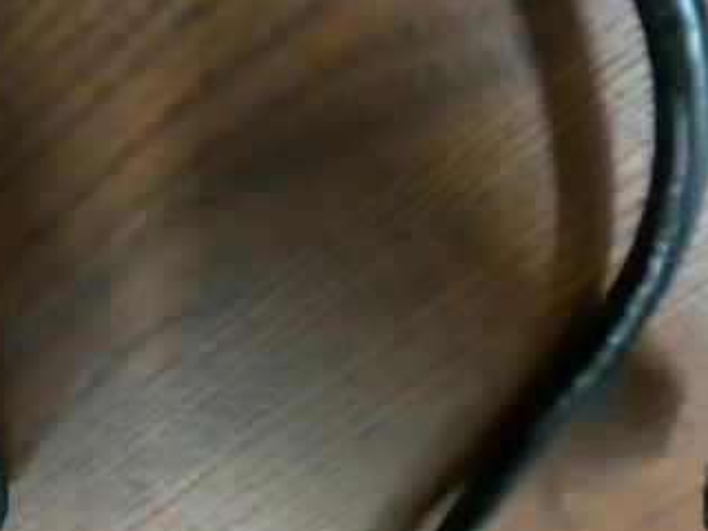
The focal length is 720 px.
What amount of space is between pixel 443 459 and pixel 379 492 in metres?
0.01

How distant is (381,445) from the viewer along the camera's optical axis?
0.10m

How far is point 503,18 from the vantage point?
7.3cm

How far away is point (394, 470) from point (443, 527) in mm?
13

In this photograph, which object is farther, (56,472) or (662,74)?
(56,472)

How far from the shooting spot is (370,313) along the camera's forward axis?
0.09 meters

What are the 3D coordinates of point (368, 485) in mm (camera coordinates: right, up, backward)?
(2, -32, -108)

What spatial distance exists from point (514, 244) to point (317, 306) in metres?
0.03

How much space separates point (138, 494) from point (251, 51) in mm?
67

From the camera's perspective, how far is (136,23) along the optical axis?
71mm

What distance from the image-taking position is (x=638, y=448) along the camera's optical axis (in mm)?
108

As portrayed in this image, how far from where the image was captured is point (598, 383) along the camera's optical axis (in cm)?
9.6

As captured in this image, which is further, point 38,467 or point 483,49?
point 38,467

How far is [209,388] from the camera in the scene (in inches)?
3.79

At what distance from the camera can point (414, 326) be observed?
9.3 cm

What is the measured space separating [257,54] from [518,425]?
6.2 cm

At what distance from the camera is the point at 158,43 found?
0.07m

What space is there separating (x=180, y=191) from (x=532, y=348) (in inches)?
1.95

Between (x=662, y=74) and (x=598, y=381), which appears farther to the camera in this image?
(x=598, y=381)

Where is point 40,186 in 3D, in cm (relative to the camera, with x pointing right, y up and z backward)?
(-3.5, 0.9, -7.9)

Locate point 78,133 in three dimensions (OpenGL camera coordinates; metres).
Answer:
(-0.030, 0.014, -0.076)
